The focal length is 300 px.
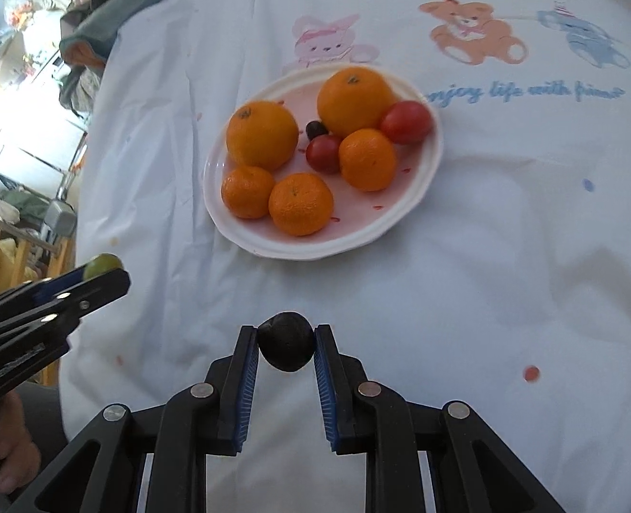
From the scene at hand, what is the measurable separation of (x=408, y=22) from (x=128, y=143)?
1.271 ft

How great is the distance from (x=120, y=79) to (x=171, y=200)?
0.958 feet

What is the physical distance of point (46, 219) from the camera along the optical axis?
1.342 meters

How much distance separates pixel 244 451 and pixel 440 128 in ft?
0.855

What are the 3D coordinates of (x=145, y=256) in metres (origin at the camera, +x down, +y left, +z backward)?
(0.000, 0.158, -0.243)

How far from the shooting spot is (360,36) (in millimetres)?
259

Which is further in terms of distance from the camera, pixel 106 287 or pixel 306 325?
pixel 106 287

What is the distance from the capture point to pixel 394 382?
6.11 inches

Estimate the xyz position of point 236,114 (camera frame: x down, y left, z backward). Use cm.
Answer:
(-11.7, 6.3, -21.7)

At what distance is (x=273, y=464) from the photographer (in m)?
0.155

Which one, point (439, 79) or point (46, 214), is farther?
point (46, 214)

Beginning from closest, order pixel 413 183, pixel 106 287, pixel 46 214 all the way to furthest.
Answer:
1. pixel 106 287
2. pixel 413 183
3. pixel 46 214

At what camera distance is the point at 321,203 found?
19.4cm

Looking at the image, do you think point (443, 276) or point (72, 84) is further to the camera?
point (72, 84)

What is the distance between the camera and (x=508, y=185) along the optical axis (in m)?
0.165

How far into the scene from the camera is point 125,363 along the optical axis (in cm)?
21.0

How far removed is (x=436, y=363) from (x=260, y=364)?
0.378ft

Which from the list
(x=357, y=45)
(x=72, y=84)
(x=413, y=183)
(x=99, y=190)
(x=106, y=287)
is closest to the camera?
(x=106, y=287)

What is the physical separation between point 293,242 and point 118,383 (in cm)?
20.4

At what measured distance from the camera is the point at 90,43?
0.925 ft

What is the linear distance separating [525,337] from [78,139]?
2.954m

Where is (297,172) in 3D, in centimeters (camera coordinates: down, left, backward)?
(-7.1, 1.5, -24.1)

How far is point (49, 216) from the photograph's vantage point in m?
1.323
